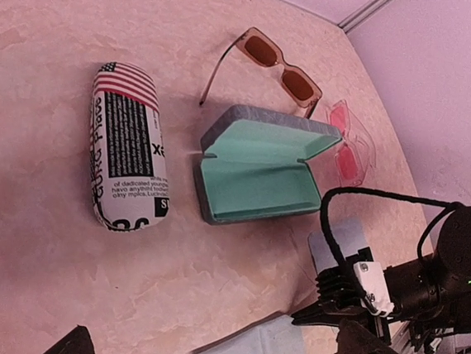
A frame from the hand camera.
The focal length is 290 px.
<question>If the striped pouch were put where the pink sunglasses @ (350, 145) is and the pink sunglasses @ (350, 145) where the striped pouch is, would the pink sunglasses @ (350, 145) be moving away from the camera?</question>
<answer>no</answer>
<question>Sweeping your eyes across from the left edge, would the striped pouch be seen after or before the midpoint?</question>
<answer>before</answer>
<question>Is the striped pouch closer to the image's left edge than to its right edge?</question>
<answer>yes</answer>
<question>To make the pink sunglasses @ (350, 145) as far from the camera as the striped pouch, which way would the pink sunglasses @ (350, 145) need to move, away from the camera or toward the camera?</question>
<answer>toward the camera</answer>
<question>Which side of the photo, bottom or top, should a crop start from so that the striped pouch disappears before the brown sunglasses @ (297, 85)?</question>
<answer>bottom</answer>
